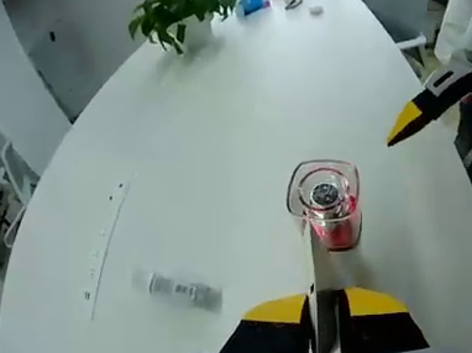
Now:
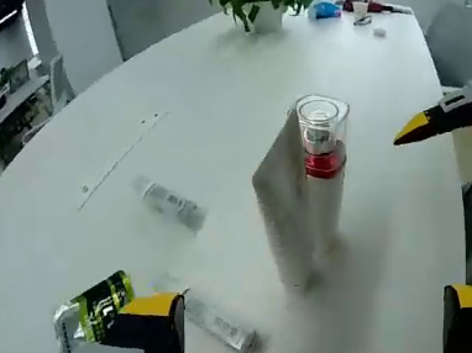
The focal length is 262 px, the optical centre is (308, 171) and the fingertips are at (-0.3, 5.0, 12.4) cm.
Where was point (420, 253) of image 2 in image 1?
[450, 255]
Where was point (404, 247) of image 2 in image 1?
[432, 254]
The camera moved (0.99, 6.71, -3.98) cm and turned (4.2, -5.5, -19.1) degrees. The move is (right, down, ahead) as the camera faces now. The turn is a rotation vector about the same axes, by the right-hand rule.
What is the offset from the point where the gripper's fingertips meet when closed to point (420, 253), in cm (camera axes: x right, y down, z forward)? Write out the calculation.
In image 1: (450, 255)
Lens distortion: too large to triangulate
Depth by eye: about 27.4 cm
Right of the camera: about 13.0 cm
Down from the camera: about 9.6 cm
Offset = (right, down, depth) - fingertips = (13.0, 9.6, 27.4) - (-0.3, 5.0, 12.4) = (13.3, 4.6, 15.0) cm
Would the fingertips close on that exact spot? no
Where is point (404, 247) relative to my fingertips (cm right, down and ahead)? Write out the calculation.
In image 1: (432, 254)
Lens distortion: too large to triangulate
Depth by eye: about 28.2 cm
Right of the camera: about 11.2 cm
Down from the camera: about 8.9 cm
Offset = (right, down, depth) - fingertips = (11.2, 8.9, 28.2) - (-0.3, 5.0, 12.4) = (11.5, 3.9, 15.8) cm
Would the fingertips close on that exact spot? no
